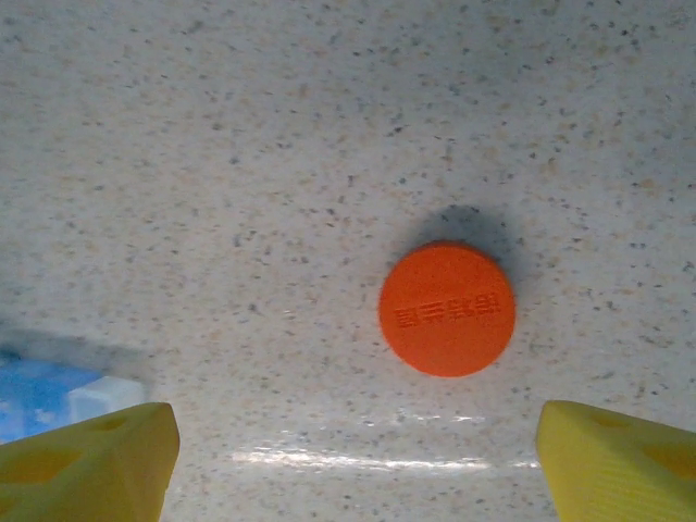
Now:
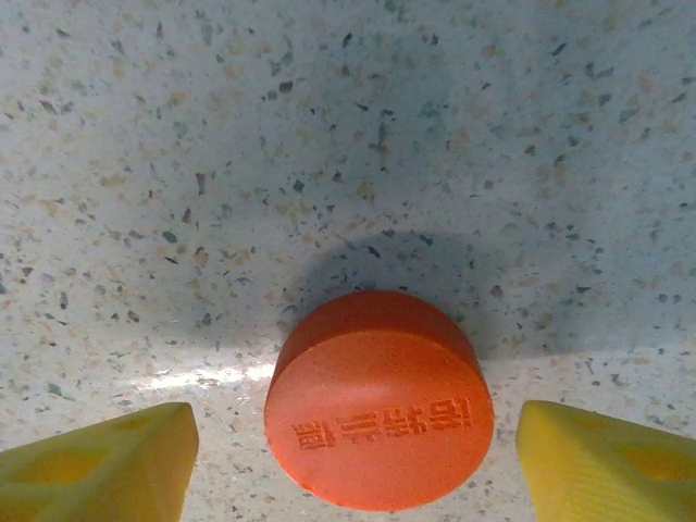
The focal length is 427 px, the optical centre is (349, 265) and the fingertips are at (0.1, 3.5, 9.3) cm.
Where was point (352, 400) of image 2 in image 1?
[429, 293]
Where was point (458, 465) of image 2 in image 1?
[493, 341]
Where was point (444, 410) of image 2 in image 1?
[483, 300]
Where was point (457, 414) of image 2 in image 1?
[491, 303]
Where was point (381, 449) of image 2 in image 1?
[445, 328]
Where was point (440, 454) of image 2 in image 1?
[481, 332]
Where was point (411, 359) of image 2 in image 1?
[464, 266]
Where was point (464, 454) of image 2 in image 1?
[497, 332]
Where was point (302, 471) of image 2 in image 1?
[398, 343]
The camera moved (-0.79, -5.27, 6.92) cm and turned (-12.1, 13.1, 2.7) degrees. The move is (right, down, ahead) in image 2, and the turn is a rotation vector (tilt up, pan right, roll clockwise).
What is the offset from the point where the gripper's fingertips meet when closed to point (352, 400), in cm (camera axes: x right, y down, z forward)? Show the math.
Same point in image 1: (429, 293)
Lens distortion: small
With the camera's turn undone = (429, 293) rotated by (12.1, -13.1, -2.7) degrees = (329, 201)
Shift in y = 201 - 400 = -199 px
Pixels from centre = 201 - 265 = -64 px
Depth = (focal length * move down - pixels from centre * move ahead) / shift = (427 * (-5.27) - (-64) * 6.92) / (-199) = (-2250.29 - (-442.88)) / (-199) = -1807.41 / (-199) = 9.1 cm
Right of the camera = (x - centre x) * depth / focal length = (352 - 349) * 9.1 / 427 = 0.1 cm
Down from the camera = (y - centre y) * depth / focal length = (400 - 265) * 9.1 / 427 = 2.9 cm
Offset = (right, down, depth) - fingertips = (0.1, 2.9, 9.1) - (0.1, 3.5, 9.3) = (0.0, -0.6, -0.2) cm
Between the fingers? yes
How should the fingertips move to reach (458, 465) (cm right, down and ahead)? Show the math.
Same point in image 1: (493, 341)
Lens distortion: small
With the camera's turn undone = (493, 341) rotated by (12.1, -13.1, -2.7) degrees = (390, 244)
Shift in y = 244 - 465 = -221 px
Pixels from centre = 244 - 265 = -21 px
Depth = (focal length * move down - pixels from centre * move ahead) / shift = (427 * (-5.27) - (-21) * 6.92) / (-221) = (-2250.29 - (-145.32)) / (-221) = -2104.97 / (-221) = 9.5 cm
Right of the camera = (x - centre x) * depth / focal length = (458 - 349) * 9.5 / 427 = 2.4 cm
Down from the camera = (y - centre y) * depth / focal length = (465 - 265) * 9.5 / 427 = 4.4 cm
Offset = (right, down, depth) - fingertips = (2.4, 4.4, 9.5) - (0.1, 3.5, 9.3) = (2.3, 0.9, 0.2) cm
Between the fingers? maybe
